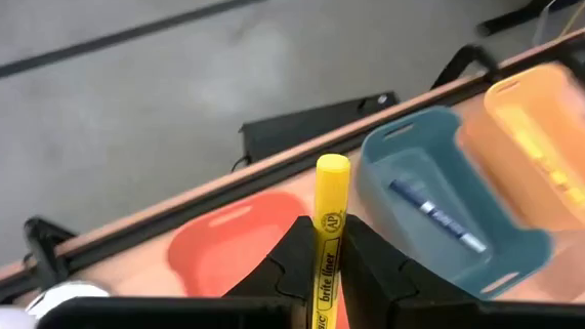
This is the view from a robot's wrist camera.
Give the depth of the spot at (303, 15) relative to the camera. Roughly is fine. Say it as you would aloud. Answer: One hundred sixty-nine centimetres
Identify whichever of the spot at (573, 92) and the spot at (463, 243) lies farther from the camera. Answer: The spot at (573, 92)
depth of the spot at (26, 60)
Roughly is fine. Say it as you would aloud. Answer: One hundred thirty-seven centimetres
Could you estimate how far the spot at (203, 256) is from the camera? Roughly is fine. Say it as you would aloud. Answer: Thirty-five centimetres
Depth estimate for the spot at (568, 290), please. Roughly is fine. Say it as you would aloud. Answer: Forty-one centimetres
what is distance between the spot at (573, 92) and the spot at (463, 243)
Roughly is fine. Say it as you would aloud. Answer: Thirty-five centimetres
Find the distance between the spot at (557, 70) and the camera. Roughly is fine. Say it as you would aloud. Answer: Forty-five centimetres
